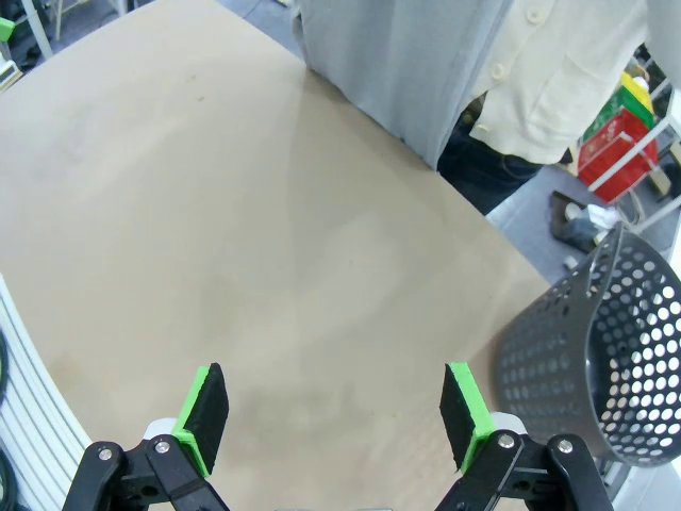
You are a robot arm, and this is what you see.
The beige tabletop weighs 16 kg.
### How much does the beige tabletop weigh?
16 kg

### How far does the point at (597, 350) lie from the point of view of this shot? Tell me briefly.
Maybe 46.6 centimeters.

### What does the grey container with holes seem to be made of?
Plastic, by the look of it

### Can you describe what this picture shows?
Two black and green gripper fingers reach over a mostly bare beige tabletop, with a grey perforated container on the right and a person in a cream buttoned top standing at the far side.

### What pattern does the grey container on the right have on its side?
It is covered in rows of round holes.

